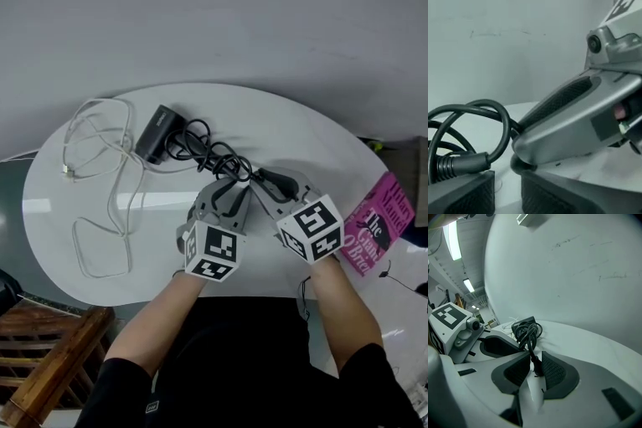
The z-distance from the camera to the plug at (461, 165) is 9.6 centimeters.
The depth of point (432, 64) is 20.7 centimeters.
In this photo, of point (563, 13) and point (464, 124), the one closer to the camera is point (464, 124).
